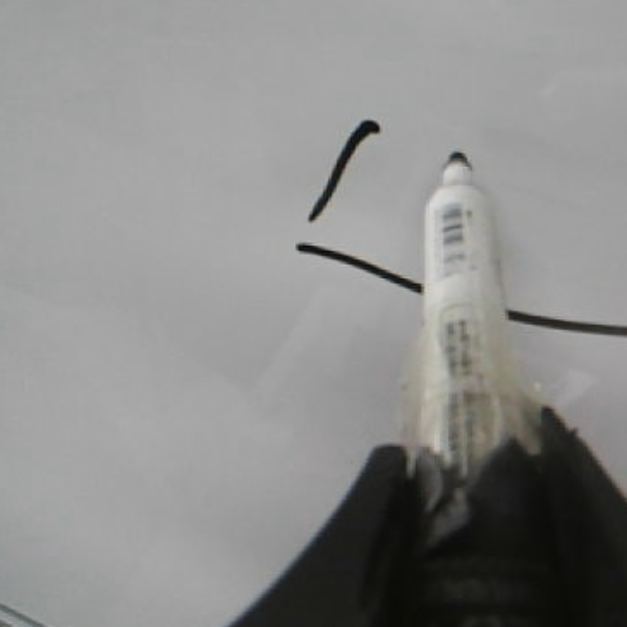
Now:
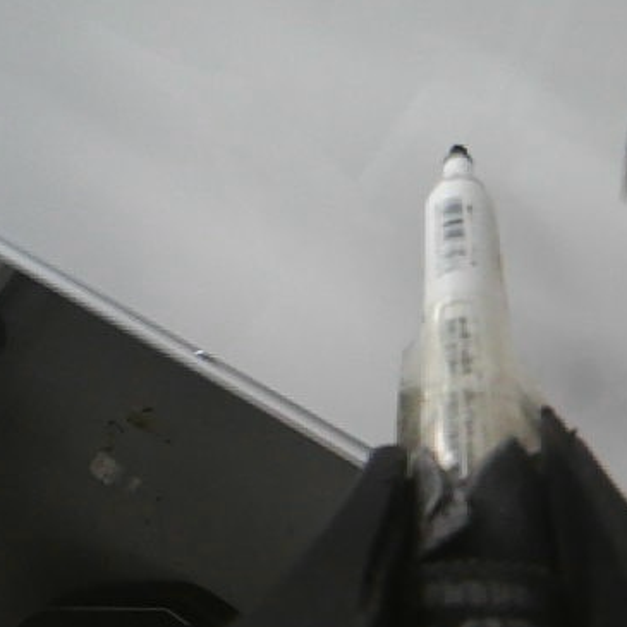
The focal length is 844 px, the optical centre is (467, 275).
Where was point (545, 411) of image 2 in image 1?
on the gripper
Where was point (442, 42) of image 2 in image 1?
[255, 355]
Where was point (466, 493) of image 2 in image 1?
on the gripper
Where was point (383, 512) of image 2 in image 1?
on the gripper
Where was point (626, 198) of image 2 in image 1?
hidden
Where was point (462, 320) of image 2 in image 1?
moved
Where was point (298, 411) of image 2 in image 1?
out of view
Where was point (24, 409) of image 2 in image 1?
out of view
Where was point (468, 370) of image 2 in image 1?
moved
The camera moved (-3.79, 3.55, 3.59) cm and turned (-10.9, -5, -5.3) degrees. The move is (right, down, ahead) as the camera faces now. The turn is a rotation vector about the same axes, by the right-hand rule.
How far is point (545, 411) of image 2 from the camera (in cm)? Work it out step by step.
In image 1: it moves with the camera, so can't triangulate
Estimated depth ≈ 12.7 cm
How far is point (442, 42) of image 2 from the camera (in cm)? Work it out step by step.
In image 1: (255, 355)
Lens distortion: small
With the camera's turn undone = (255, 355) rotated by (10.9, 5, 5.3) degrees = (333, 178)
Shift in y = 178 − 42 = 136 px
Pixels from centre = 178 − 275 = -97 px
Depth = (focal length × move down − pixels from centre × move ahead) / shift = (844 × 3.55 − (-97) × 3.59) / 136 = (2996.2 − (-348.23)) / 136 = 3344.43 / 136 = 24.6 cm
